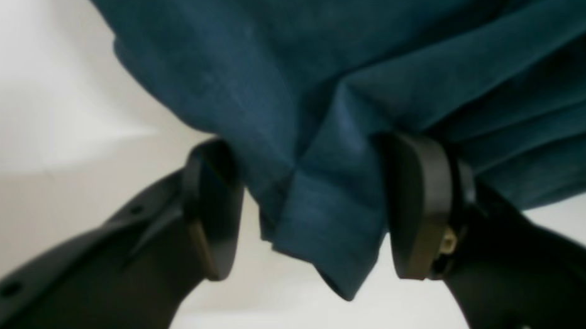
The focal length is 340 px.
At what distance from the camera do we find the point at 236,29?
9.4 cm

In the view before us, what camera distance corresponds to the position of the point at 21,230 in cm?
18.3

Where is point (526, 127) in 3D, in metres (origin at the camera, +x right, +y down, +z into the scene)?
(0.065, -0.011, 0.090)

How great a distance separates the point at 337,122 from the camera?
90mm

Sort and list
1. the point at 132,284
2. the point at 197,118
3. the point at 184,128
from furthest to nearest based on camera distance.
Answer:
the point at 184,128 → the point at 197,118 → the point at 132,284

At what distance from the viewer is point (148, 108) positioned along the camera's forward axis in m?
0.136

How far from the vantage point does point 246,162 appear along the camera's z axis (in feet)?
0.319

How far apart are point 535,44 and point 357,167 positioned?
0.175 feet

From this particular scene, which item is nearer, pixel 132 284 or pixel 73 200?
pixel 132 284

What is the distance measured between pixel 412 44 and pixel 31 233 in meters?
0.199

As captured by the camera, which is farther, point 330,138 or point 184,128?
point 184,128

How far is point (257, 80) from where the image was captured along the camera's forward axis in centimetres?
9.5

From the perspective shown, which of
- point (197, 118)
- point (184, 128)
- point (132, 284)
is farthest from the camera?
point (184, 128)

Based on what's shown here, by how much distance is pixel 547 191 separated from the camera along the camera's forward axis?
0.095m

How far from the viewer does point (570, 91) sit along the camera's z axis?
0.083 meters

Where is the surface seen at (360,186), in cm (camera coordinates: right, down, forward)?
(1.9, 0.6, 9.2)

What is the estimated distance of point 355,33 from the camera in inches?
3.69

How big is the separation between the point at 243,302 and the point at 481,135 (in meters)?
0.125

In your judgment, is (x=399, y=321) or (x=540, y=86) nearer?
(x=540, y=86)

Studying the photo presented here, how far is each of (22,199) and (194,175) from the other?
14.3cm

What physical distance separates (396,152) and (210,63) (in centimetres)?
5.3

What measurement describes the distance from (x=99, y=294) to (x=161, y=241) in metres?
0.015

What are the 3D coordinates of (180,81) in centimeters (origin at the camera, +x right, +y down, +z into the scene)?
(-3.0, -2.2, 9.5)
